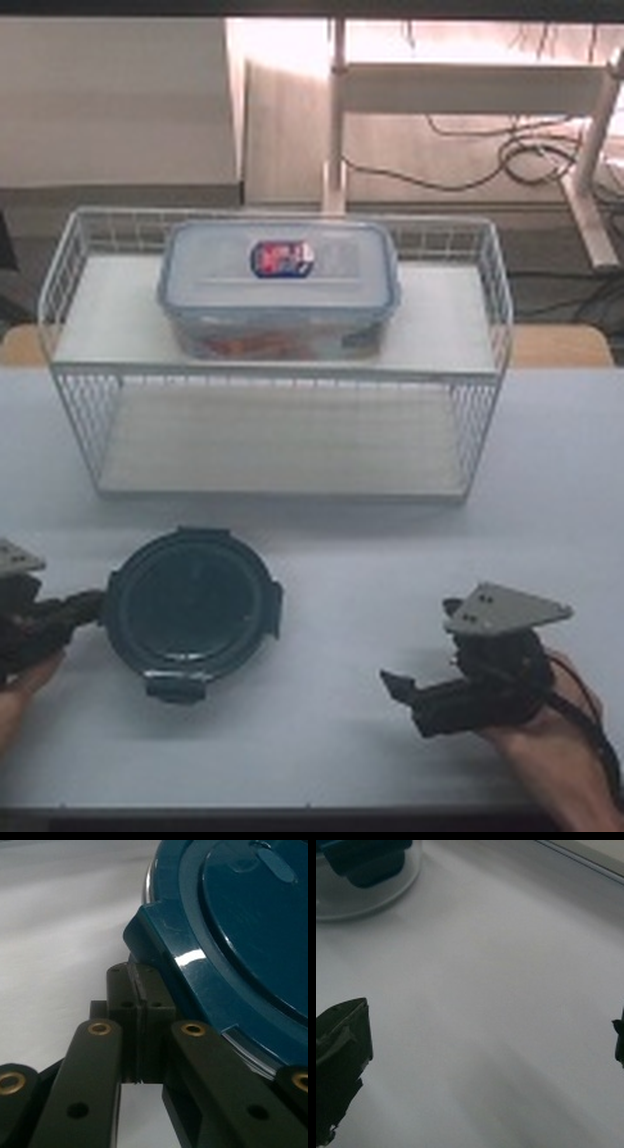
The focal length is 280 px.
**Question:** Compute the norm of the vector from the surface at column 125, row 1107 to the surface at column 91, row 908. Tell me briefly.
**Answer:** About 118 mm, straight-line.

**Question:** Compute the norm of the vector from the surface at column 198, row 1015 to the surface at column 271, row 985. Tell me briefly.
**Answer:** About 31 mm, straight-line.

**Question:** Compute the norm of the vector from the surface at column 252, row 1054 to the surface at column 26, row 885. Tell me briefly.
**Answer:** About 154 mm, straight-line.

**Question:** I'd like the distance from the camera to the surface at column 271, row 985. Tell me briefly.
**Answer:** 107 mm, roughly.

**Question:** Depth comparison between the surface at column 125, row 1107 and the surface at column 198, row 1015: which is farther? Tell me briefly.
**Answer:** The surface at column 125, row 1107 sits farther back.

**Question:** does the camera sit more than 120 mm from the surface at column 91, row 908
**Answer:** Yes

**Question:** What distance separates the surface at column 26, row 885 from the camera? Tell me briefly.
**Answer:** Roughly 160 mm from the viewpoint.

